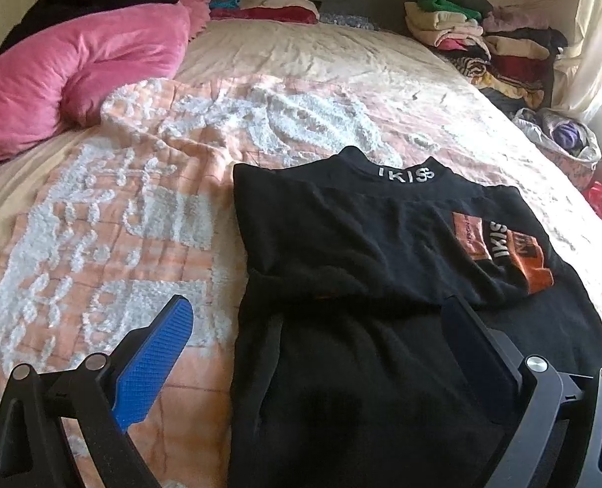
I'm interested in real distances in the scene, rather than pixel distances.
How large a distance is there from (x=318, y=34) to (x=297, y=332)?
52.14 inches

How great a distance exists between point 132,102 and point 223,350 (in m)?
0.45

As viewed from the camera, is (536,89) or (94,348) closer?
(94,348)

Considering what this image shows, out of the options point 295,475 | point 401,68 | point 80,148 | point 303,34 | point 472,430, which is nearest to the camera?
point 295,475

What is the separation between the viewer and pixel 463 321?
0.300 ft

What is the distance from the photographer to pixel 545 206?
15.94 inches

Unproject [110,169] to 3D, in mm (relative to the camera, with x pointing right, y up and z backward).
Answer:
(-244, 89, -326)

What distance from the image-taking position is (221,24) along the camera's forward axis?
3.752 ft

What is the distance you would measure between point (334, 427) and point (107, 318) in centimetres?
18.8

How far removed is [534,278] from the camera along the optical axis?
0.27 m

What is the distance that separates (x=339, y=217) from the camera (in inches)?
11.24

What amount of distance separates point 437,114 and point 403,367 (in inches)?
24.63

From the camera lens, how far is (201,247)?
0.27m

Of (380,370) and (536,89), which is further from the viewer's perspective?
(536,89)

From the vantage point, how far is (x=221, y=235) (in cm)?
28.4

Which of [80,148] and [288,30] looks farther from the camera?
[288,30]

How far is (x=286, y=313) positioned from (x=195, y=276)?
0.09m

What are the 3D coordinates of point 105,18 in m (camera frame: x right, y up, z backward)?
(-0.417, 0.450, -0.401)

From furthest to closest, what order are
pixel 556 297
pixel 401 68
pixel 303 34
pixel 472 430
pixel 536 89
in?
pixel 536 89 → pixel 303 34 → pixel 401 68 → pixel 556 297 → pixel 472 430

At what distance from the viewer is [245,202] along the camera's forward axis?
0.936 ft

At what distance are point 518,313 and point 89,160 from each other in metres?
0.55

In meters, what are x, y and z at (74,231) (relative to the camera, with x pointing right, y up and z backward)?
(-0.242, 0.007, -0.260)

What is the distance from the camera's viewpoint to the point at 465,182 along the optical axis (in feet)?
1.30
